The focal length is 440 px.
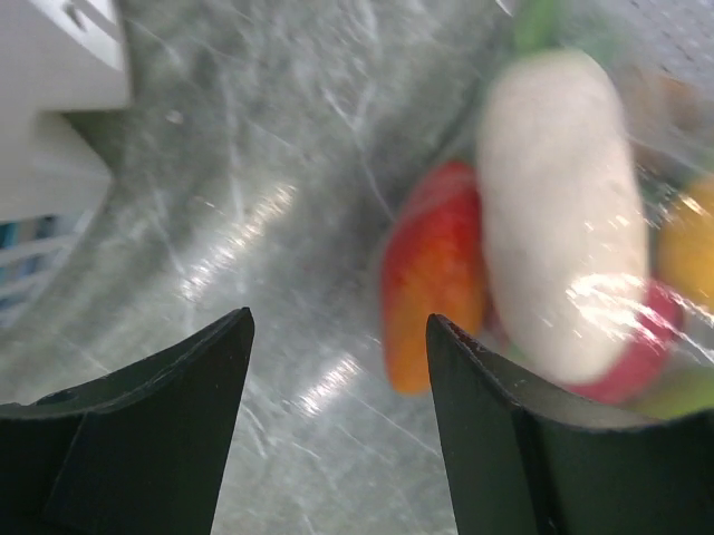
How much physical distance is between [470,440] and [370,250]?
0.178 metres

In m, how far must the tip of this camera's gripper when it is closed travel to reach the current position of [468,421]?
0.065

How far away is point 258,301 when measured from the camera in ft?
0.856

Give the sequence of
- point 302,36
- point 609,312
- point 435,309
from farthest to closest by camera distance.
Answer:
point 302,36 > point 435,309 > point 609,312

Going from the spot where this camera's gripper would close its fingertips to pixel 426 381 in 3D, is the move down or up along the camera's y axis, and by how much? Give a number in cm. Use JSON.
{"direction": "down", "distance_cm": 3.8}

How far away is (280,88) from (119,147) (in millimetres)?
95

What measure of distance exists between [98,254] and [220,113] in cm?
10.7

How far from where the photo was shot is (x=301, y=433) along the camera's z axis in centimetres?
27.6

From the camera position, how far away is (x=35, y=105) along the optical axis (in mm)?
143

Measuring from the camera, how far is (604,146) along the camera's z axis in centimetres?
15.6

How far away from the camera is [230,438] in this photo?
126 mm

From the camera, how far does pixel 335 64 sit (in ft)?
0.804

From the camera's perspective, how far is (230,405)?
128mm

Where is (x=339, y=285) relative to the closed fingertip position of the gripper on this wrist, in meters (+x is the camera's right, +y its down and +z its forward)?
(-0.004, -0.008, 0.114)

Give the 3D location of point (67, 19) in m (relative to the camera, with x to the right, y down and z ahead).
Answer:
(-0.108, -0.094, 0.162)

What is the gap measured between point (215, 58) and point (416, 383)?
205 millimetres

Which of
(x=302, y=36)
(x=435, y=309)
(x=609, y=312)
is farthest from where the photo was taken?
(x=302, y=36)

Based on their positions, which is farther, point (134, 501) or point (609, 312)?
point (609, 312)

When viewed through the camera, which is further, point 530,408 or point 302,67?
point 302,67

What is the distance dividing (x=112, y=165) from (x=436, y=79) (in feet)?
0.625

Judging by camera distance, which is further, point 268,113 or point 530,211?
point 268,113

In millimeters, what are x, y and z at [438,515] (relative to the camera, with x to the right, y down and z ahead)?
(57, 166, 294)

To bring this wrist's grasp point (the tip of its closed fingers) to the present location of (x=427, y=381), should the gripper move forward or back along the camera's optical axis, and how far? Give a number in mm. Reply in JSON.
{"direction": "forward", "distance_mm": 67}

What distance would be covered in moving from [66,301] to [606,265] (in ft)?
0.902

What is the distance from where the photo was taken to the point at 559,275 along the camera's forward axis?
0.157m

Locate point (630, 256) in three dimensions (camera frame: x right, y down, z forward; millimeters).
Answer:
(99, -5, 156)

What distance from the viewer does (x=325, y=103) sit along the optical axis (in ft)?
0.812
